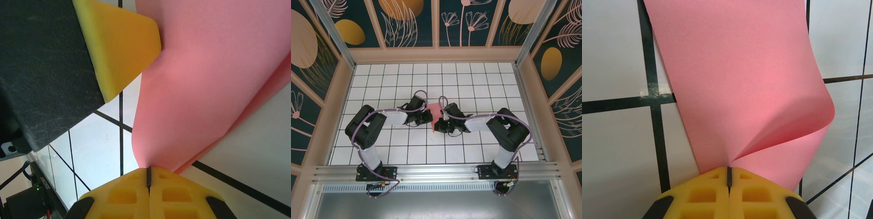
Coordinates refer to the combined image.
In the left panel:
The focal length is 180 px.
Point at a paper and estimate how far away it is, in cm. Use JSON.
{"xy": [213, 86], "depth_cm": 7.2}
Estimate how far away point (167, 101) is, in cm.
9.0
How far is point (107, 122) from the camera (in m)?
0.140
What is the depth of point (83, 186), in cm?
21.3
